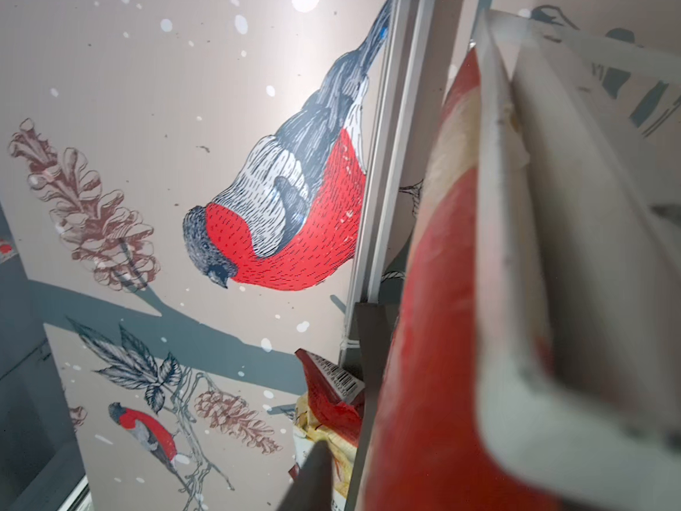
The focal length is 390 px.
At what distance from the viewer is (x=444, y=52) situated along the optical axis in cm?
33.3

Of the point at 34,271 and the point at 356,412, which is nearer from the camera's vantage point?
the point at 356,412

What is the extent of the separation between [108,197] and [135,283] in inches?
5.22

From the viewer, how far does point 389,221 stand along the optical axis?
0.398 metres

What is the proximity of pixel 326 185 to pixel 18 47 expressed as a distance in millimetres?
365

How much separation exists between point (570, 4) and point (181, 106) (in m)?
0.400

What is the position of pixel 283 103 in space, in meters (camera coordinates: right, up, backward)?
(-0.056, 0.150, -0.415)

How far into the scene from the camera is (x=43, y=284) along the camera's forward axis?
0.686 m

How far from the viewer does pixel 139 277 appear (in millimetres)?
620

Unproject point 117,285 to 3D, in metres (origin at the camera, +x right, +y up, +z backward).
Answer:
(-0.328, -0.040, -0.643)

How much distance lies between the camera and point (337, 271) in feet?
1.686

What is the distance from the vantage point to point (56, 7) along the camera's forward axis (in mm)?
434

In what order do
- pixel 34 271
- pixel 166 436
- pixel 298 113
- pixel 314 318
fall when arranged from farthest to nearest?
pixel 166 436, pixel 34 271, pixel 314 318, pixel 298 113

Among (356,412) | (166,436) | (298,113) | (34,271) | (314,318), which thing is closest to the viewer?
(298,113)

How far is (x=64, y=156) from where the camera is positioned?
539mm

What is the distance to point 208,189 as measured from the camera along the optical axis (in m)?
0.504

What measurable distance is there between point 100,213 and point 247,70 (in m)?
0.306

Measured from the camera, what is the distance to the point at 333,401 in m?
0.469

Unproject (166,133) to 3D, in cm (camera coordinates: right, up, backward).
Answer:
(-19.7, 13.4, -47.9)

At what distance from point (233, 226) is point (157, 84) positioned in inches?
6.70

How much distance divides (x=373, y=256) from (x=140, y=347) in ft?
1.553

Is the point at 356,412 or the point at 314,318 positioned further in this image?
the point at 314,318

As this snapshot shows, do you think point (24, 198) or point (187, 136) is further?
point (24, 198)
